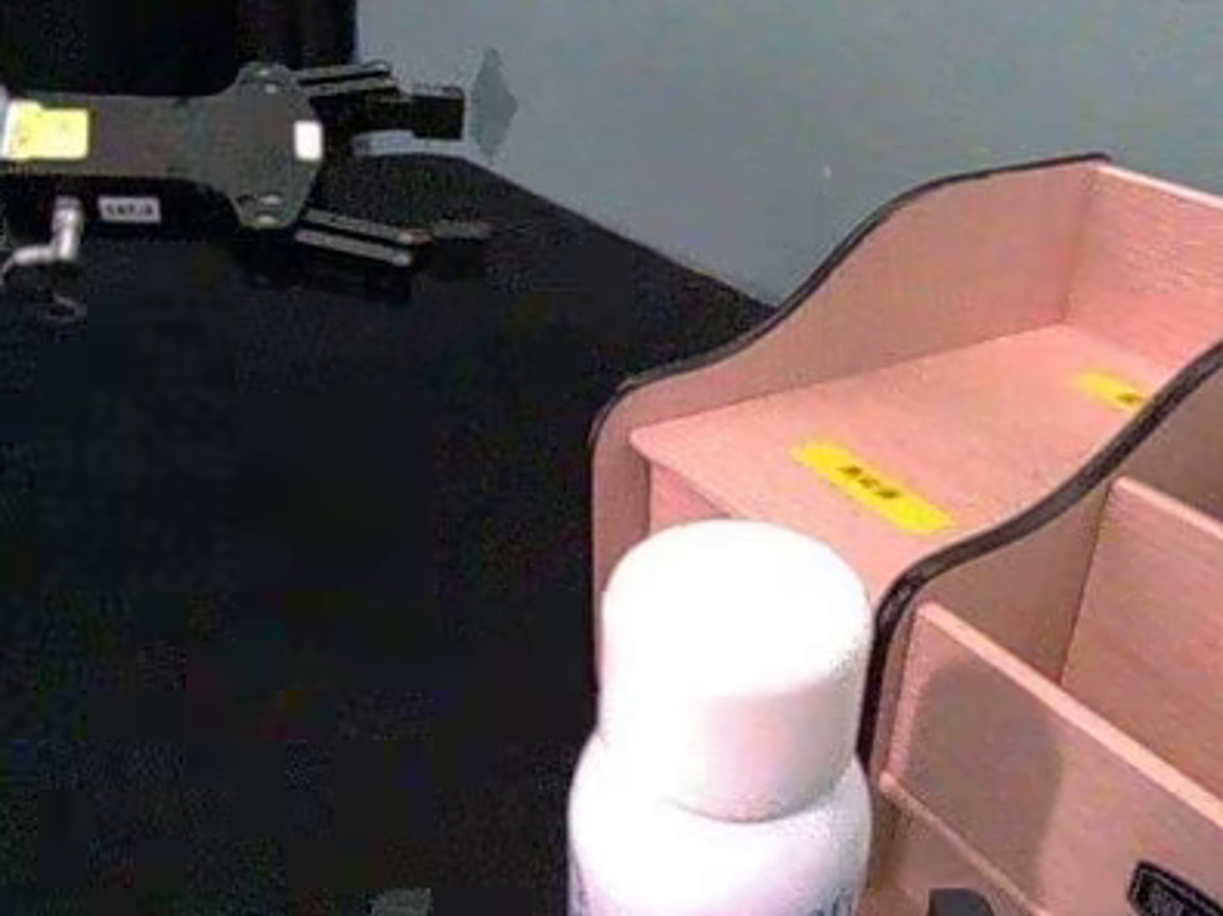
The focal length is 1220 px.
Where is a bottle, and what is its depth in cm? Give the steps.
Pixel: (716, 796)
Edge pixels: (571, 852), (868, 852)
Apparent size = 868 - 571 = 297 px
Actual size ≈ 4.1 cm
Distance from the camera = focal length · actual size / apparent size = 1220 · 4.1 / 297 = 16.8 cm
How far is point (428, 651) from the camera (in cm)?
38.4
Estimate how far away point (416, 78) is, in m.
0.93
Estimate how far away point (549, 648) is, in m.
0.39
